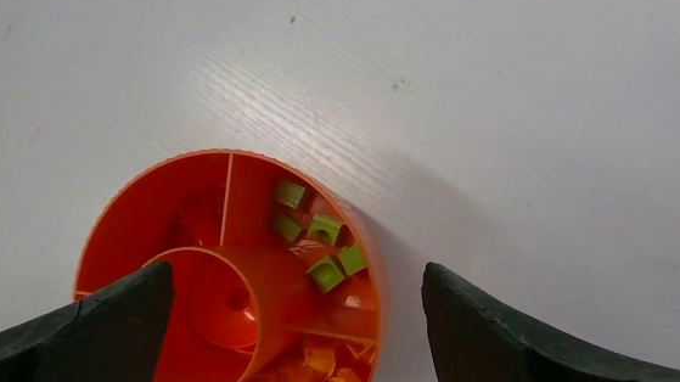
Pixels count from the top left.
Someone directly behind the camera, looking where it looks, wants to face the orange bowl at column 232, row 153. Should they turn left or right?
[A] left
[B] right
[A]
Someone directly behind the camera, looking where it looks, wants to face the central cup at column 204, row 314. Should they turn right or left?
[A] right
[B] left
[B]
